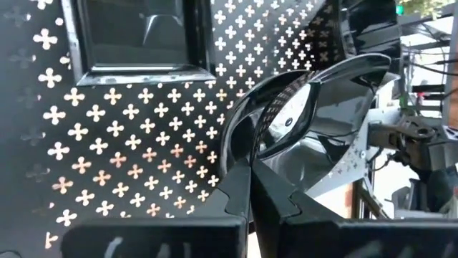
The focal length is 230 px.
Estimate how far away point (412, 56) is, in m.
2.222
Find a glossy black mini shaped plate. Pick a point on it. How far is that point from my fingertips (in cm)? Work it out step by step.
Where the fingertips would meet: at (252, 171), depth ≈ 11.0 cm
Glossy black mini shaped plate: at (140, 40), depth ≈ 10.7 cm
Forward = object depth − fingertip depth = 10.7 − 11.0 = -0.3 cm
Right of the fingertips ≈ -5.2 cm
Down from the fingertips ≈ -6.1 cm
Total distance = √(forward² + right² + down²) = √((-0.3)² + (-5.2)² + (-6.1)²) = 8.0 cm
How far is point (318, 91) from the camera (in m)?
0.127
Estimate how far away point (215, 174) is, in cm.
15.3
